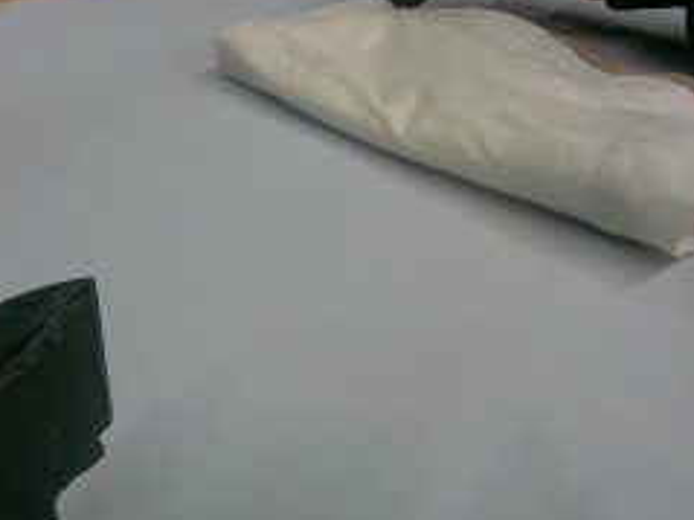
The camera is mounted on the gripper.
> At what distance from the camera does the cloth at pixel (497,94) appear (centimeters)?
That's 26.3 cm.
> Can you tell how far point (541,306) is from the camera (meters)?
It's 0.195 m away.
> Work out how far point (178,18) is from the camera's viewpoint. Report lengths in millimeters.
The camera is 362 mm from point (178,18).
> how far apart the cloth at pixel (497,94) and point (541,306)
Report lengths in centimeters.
Looks like 10.8 cm.
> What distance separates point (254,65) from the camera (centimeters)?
Point (254,65) sits about 29.1 cm away.
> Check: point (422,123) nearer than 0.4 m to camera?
Yep.
